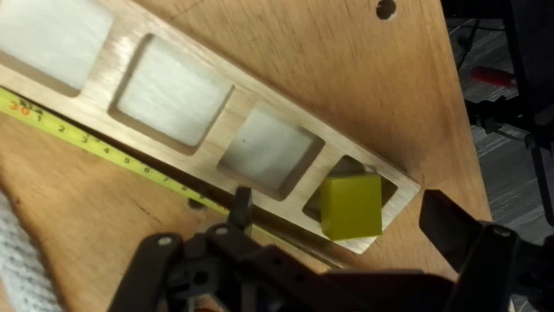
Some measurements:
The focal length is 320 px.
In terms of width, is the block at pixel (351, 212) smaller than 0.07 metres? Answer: Yes
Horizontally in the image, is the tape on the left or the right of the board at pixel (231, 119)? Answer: Left
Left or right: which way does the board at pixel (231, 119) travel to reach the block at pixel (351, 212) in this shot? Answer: Right
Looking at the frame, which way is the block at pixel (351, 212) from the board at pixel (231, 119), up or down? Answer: Down
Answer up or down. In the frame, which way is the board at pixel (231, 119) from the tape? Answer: Up
